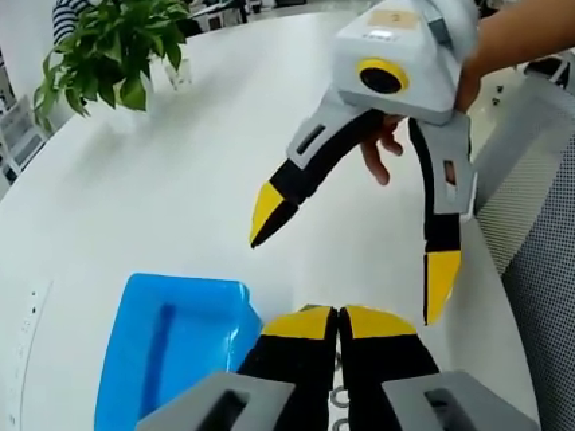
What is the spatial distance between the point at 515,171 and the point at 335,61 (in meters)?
0.246

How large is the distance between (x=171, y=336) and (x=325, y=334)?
210 mm

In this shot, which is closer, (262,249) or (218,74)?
(262,249)

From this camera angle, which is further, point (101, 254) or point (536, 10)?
point (101, 254)

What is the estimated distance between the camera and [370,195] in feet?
1.038

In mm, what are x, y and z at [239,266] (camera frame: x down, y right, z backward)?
(53, -50, -288)

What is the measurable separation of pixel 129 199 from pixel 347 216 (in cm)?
33.2

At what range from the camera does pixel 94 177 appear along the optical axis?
0.473 metres

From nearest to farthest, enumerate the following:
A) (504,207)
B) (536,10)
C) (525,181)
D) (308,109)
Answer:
(536,10), (525,181), (504,207), (308,109)

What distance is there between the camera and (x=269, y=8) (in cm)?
481.1

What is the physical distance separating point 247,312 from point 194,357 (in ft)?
0.255

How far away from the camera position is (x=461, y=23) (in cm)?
9.4

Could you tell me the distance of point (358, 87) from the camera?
14.8cm

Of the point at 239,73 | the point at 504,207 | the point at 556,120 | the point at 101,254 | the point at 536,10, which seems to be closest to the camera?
the point at 536,10

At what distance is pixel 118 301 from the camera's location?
27.9 cm

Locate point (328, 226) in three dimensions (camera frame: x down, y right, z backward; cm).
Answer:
(1.2, 4.3, -30.1)

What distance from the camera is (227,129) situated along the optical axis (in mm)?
483

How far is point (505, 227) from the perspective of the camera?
245 millimetres

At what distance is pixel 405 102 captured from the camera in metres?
0.141

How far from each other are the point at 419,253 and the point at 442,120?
0.150m

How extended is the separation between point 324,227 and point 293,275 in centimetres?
6.4

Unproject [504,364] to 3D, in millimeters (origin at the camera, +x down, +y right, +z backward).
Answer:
(133, 167, -159)

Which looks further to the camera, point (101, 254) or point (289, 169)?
point (101, 254)
